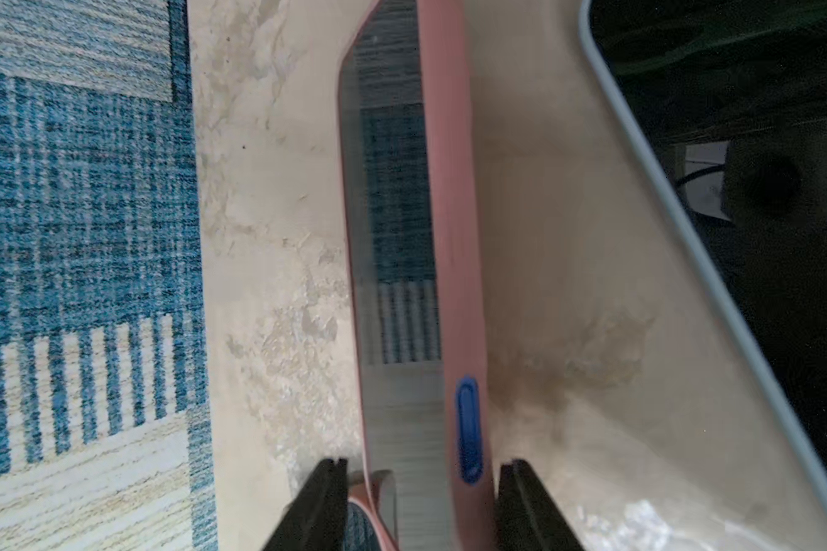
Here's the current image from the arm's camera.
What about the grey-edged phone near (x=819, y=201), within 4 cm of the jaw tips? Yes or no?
No
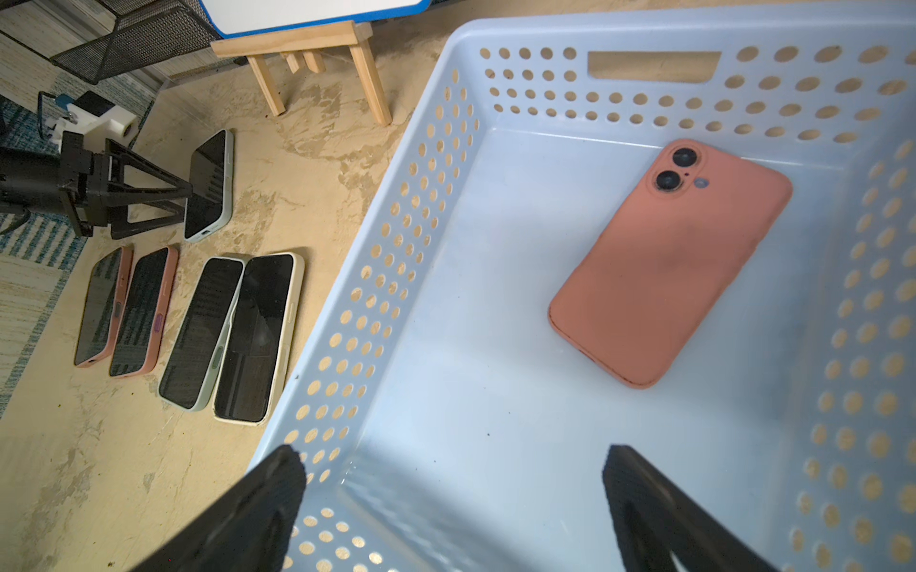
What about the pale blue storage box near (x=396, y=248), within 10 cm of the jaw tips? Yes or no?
No
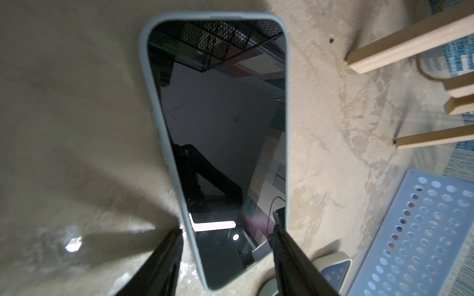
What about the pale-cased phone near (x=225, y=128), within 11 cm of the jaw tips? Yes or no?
Yes
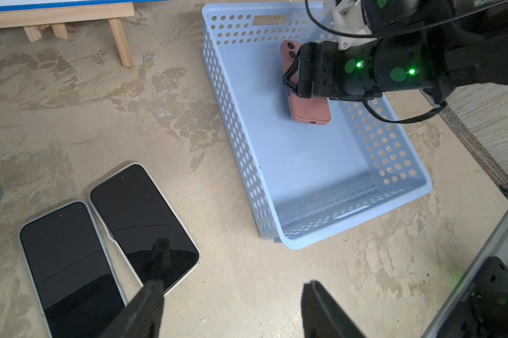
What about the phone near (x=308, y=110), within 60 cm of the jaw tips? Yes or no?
Yes
